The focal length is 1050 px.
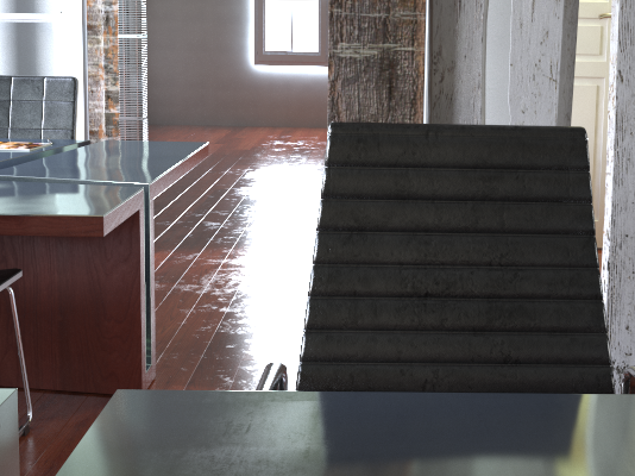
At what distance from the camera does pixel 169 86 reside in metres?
11.8

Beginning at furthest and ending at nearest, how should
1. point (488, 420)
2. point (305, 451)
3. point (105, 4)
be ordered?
point (105, 4)
point (488, 420)
point (305, 451)

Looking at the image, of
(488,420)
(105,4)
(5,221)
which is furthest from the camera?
(105,4)

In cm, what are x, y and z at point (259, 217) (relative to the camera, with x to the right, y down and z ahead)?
(-34, -13, 643)

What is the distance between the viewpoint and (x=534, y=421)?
1207mm

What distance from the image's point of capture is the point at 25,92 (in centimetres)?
467

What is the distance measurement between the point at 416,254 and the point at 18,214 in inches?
60.4

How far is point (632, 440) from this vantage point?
3.77 feet

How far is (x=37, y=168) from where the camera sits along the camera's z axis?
371 centimetres

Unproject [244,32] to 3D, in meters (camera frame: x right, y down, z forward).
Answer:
(-0.80, -2.26, 11.59)

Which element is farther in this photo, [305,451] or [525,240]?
[525,240]

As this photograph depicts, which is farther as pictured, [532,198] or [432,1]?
[432,1]

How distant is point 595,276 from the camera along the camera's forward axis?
1.65 metres

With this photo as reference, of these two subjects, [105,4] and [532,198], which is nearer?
[532,198]

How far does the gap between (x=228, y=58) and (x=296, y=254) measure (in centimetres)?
662

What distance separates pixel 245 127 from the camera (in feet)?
38.1

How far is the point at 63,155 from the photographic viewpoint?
4.06 m

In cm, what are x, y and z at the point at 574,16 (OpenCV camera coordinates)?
(49, -42, 194)

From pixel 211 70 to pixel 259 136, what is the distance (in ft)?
4.40

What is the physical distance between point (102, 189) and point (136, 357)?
21.1 inches

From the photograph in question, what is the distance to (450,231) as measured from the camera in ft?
5.48

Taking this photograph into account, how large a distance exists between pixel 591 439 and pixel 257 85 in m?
10.8

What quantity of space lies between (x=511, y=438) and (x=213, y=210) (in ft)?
18.3
